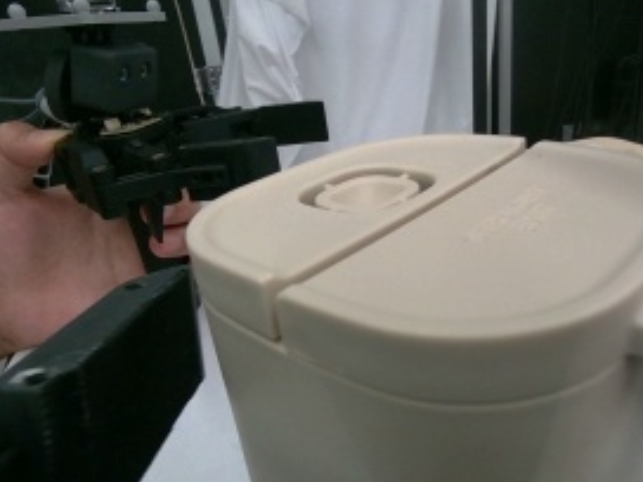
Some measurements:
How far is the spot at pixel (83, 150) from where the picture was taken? 9.0 inches
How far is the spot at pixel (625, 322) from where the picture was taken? 1.4 inches
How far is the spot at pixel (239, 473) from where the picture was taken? 7.7 inches
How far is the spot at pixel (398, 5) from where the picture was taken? 64.0 inches
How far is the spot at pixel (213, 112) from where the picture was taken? 12.4 inches
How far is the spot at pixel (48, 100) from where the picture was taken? 10.3 inches
